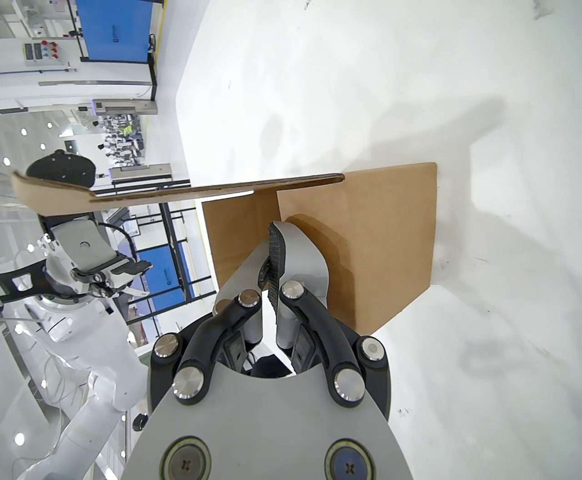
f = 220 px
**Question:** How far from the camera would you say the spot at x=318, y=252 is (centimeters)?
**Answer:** Its depth is about 9.7 cm.

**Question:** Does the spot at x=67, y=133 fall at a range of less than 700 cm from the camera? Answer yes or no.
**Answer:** Yes

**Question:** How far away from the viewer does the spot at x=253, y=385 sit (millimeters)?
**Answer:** 58 mm from the camera.

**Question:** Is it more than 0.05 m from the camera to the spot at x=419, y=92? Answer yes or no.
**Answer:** Yes

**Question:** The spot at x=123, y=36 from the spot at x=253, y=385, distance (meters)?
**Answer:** It comes to 4.595 m.

